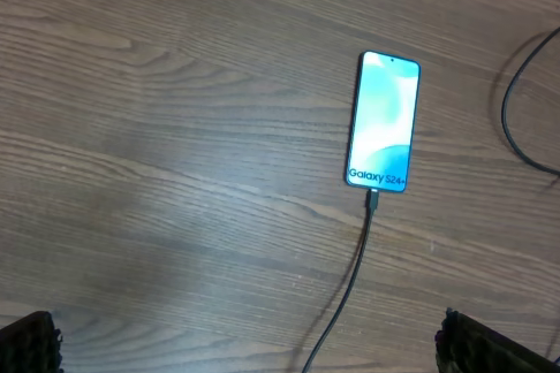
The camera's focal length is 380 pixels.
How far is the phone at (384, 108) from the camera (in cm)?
44.2
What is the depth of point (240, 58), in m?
0.408
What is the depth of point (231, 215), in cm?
40.3
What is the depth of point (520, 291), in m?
0.473
